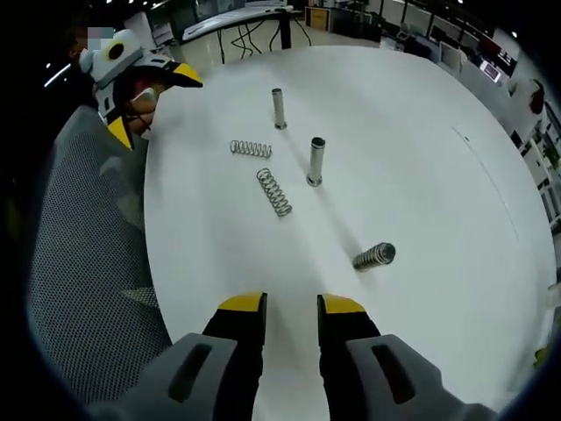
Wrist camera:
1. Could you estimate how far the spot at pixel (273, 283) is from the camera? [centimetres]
~15.6 centimetres
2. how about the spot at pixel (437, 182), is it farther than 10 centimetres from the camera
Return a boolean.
true
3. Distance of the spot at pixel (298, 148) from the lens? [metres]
~0.215 metres
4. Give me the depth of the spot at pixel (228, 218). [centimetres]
~18.4 centimetres
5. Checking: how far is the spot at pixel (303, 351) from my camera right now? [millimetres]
~130 millimetres
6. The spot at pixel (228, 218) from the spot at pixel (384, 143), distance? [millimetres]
~220 millimetres
